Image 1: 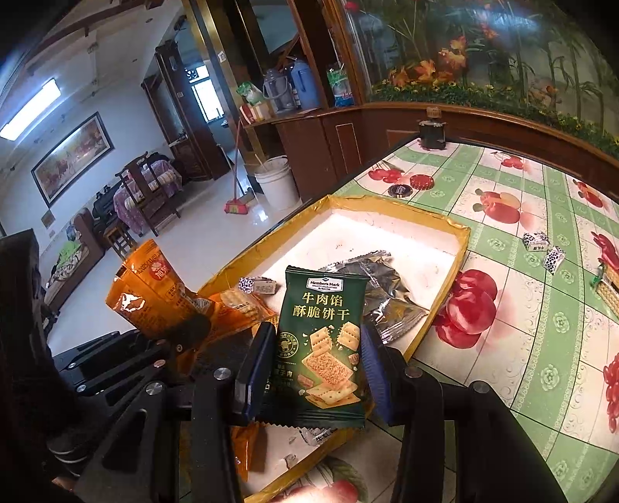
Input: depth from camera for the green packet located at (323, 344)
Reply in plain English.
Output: Around 0.111 meters.
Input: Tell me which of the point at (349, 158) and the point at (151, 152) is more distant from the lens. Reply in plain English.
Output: The point at (151, 152) is farther.
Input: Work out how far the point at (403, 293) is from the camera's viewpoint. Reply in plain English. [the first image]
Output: I'd say 0.177 meters.
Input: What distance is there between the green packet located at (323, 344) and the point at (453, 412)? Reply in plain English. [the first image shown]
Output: approx 0.068 meters
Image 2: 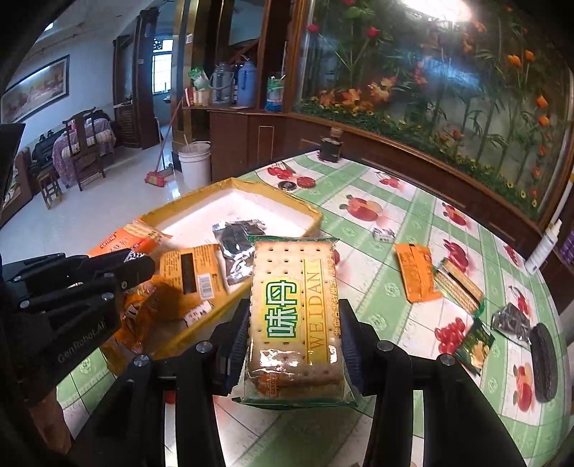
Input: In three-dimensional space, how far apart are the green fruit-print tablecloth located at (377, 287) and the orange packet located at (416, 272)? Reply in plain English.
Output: 0.061 meters
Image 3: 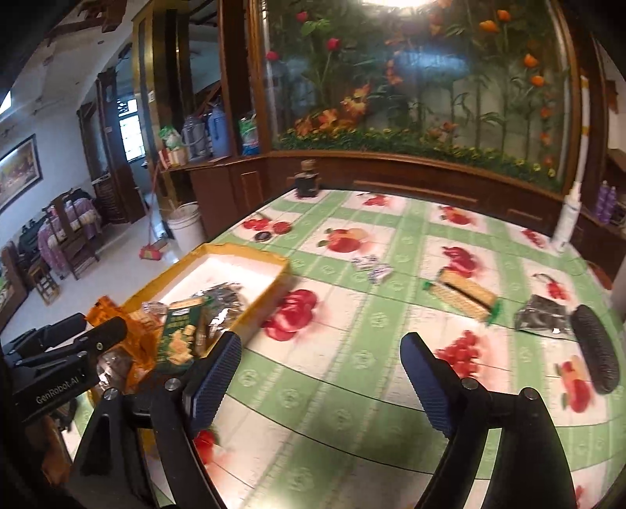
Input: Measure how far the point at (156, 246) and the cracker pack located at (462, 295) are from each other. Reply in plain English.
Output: I get 2.496 meters.
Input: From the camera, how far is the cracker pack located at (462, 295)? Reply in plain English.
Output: The depth is 0.263 meters.
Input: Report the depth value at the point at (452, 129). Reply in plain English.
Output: About 0.920 meters from the camera.
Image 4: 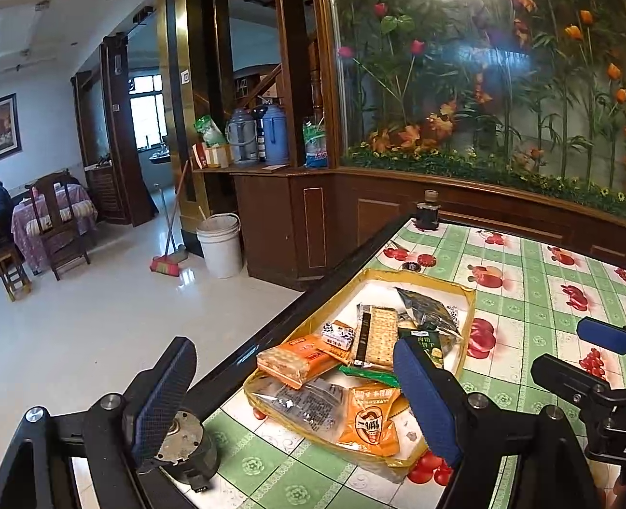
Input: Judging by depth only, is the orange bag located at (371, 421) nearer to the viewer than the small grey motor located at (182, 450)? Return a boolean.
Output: false
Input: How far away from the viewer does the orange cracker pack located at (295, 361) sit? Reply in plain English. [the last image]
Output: 0.276 meters.
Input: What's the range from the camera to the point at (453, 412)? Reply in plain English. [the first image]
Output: Close to 0.058 meters.
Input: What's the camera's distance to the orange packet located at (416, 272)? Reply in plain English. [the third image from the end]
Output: It's about 0.259 meters away.
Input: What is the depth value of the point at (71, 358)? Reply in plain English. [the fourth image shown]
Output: About 1.221 meters.
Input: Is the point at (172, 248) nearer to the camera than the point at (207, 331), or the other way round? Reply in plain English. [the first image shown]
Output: Looks like the point at (207, 331).
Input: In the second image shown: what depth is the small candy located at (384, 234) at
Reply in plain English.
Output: 0.322 meters from the camera.
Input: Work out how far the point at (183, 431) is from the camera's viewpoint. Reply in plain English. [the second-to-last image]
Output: It's about 0.049 meters away.
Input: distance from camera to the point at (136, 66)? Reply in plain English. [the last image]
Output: The camera is 3.608 meters from the point at (136, 66).
